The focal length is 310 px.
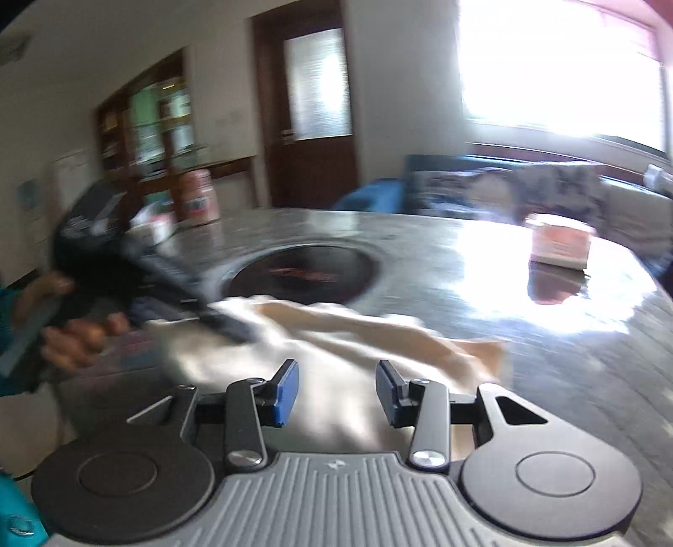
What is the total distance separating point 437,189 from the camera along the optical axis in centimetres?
176.1

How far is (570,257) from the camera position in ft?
1.258

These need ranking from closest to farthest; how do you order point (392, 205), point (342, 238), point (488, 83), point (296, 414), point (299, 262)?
point (296, 414)
point (299, 262)
point (342, 238)
point (392, 205)
point (488, 83)

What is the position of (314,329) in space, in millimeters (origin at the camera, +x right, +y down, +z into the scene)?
(-21, 37, 302)

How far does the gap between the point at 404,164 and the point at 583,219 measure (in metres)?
1.262

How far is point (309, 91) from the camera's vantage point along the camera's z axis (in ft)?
7.595

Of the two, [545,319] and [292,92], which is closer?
[545,319]

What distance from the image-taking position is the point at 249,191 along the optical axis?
8.498 feet

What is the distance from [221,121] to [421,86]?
70.06 inches

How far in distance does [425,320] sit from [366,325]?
7.9 centimetres

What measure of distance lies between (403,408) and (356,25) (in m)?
2.475

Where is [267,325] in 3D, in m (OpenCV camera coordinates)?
(-0.066, 0.033, 0.294)

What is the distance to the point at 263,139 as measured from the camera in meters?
2.366

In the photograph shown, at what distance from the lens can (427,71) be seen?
1.653 meters

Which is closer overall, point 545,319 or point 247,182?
point 545,319

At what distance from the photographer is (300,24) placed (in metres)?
1.854

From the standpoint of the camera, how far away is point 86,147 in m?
3.092

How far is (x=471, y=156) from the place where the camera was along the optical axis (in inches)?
72.46

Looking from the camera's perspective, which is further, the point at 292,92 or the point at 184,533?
the point at 292,92

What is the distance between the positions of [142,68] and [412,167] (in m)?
3.344

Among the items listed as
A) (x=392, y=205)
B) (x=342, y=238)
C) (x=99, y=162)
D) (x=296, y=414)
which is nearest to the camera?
(x=296, y=414)

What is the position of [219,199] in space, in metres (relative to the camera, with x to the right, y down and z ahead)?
(-1.039, -0.814, 2.575)

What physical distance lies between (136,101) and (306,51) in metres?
2.629
